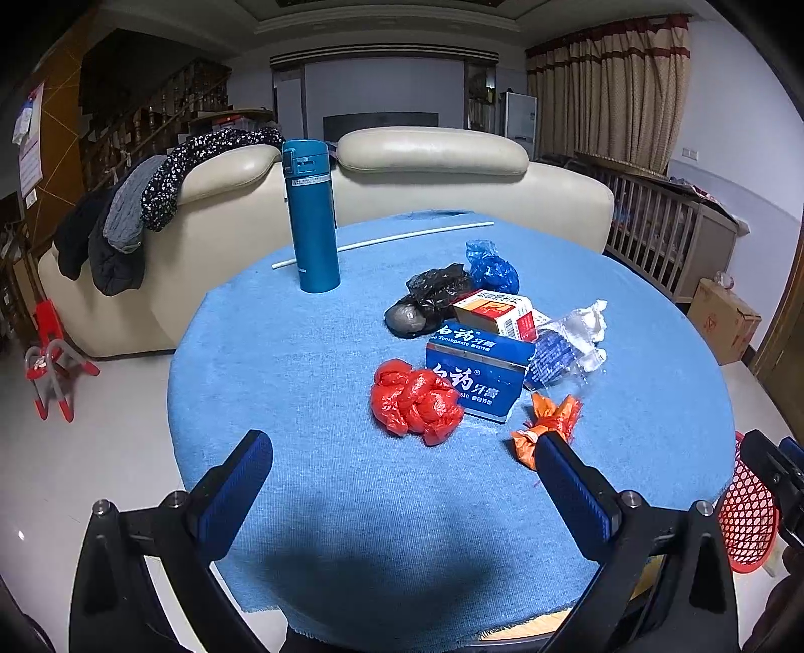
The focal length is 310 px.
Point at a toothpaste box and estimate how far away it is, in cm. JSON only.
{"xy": [478, 372], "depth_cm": 24.7}
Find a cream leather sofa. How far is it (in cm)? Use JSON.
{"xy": [427, 171], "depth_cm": 70.6}
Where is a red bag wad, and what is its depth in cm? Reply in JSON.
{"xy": [415, 402], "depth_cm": 23.1}
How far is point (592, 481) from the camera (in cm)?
7.2
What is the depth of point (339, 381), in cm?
29.8
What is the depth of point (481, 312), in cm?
28.9
